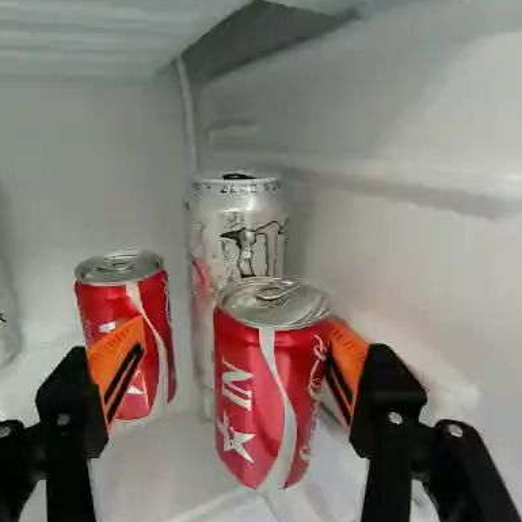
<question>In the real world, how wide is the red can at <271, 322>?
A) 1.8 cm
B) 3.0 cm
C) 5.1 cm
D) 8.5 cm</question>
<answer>C)</answer>
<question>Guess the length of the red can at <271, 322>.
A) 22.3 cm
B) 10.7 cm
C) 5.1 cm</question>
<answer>B)</answer>
